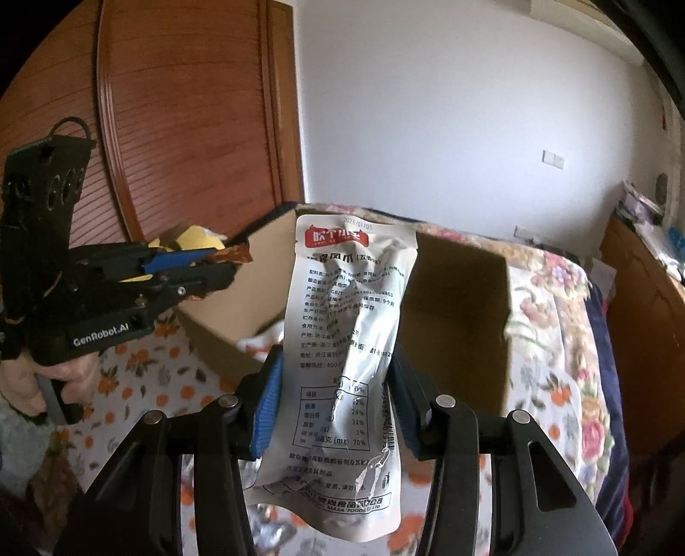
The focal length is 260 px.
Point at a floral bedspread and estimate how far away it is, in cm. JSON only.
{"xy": [158, 369], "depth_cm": 29.3}
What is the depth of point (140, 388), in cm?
26.4
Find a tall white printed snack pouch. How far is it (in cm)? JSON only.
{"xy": [332, 458], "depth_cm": 7.7}
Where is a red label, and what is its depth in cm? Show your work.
Position in the image: (315, 236)
Edges: (304, 236), (367, 235)
Apparent span = √((367 - 304)² + (236 - 235)²) = 63 px
Real span ≈ 3.8 cm
Depth = focal length · real span / apparent span = 260 · 3.8 / 63 = 15.7 cm
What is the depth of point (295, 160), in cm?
197.8
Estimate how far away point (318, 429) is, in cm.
8.6
